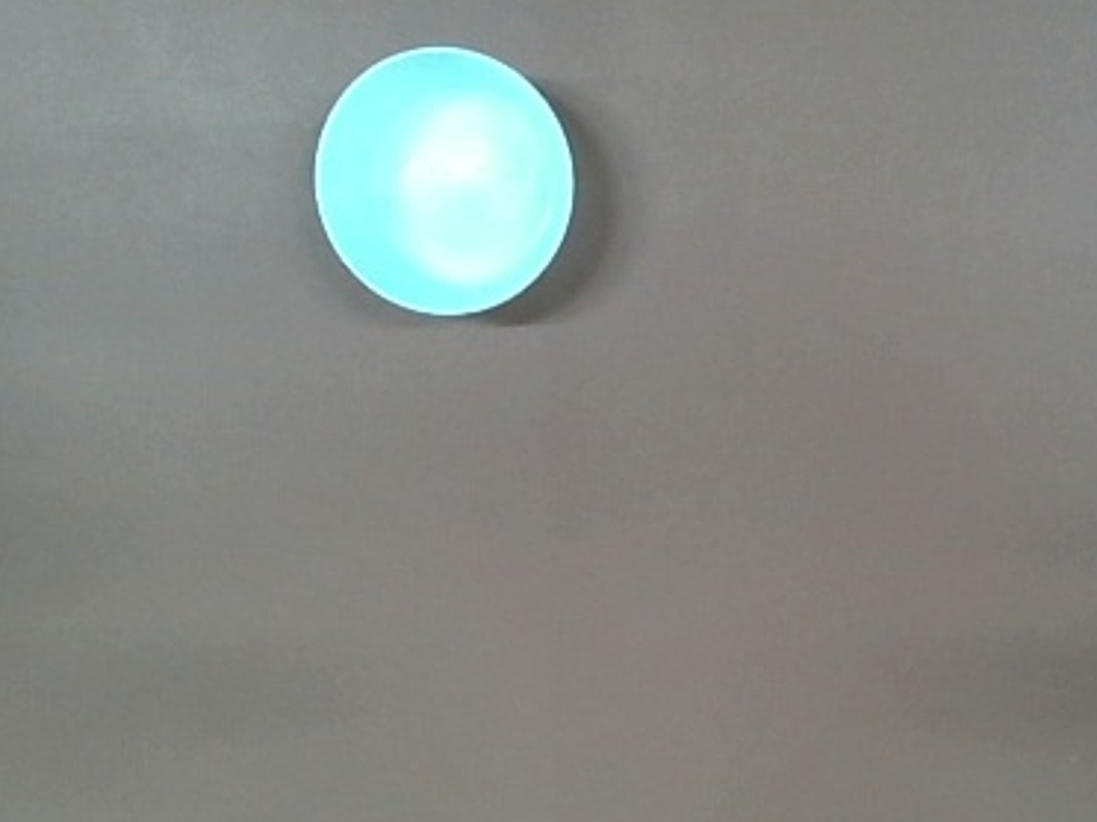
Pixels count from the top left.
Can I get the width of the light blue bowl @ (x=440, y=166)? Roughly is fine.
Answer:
About 12 centimeters, judging by the image.
